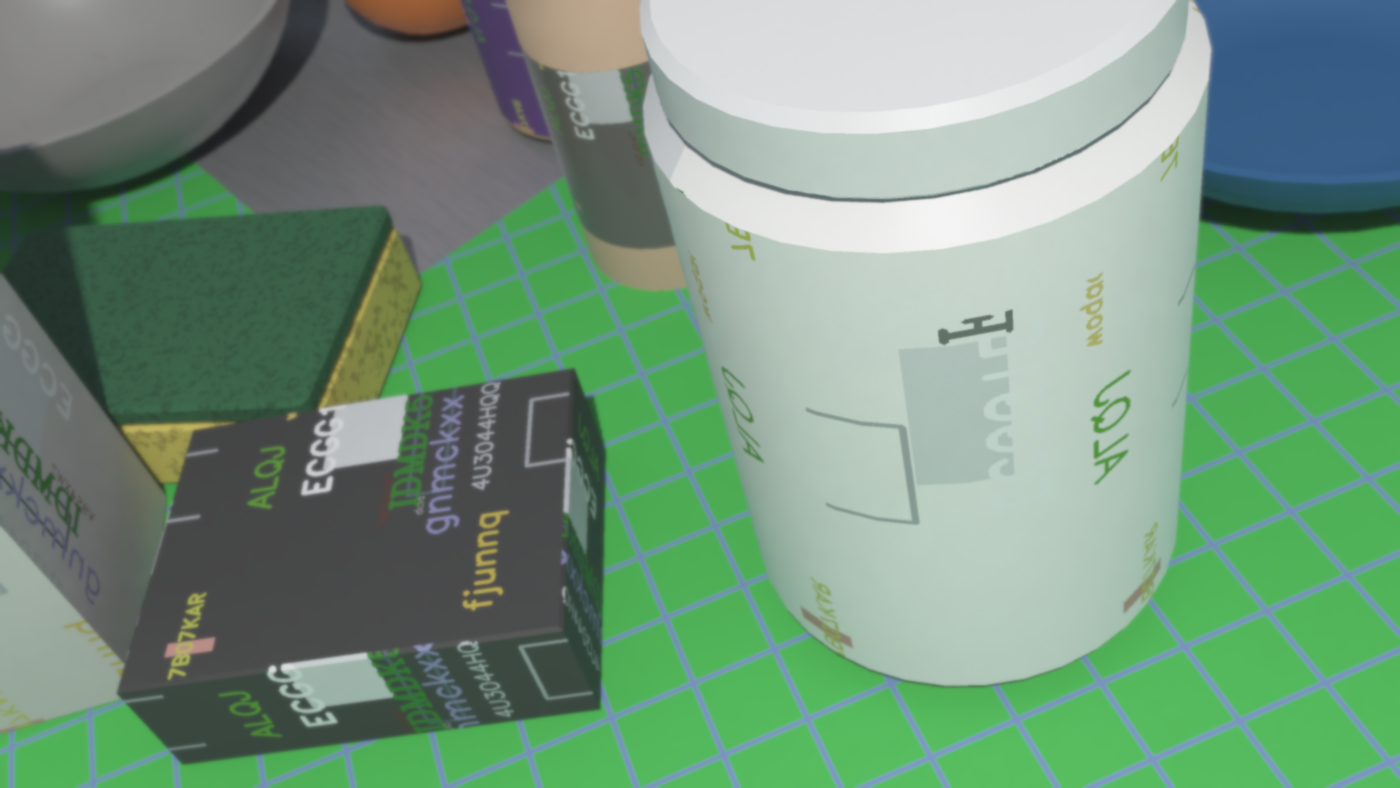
From the lens, the box @ (377, 573) is about 0.30 m away.
The camera is separated from the sponge @ (219, 316) by 0.37 m.
The estimated depth of the spot at pixel (1021, 162) from the camera is 0.19 m.
Between the spot at pixel (169, 703) and the spot at pixel (841, 167), the one that comes first in depth is the spot at pixel (841, 167).
The distance from the camera to the spot at pixel (228, 209) is 0.45 m.
In the real scene, the sponge @ (219, 316) and the spot at pixel (228, 209) are separated by 0.10 m, point to point.
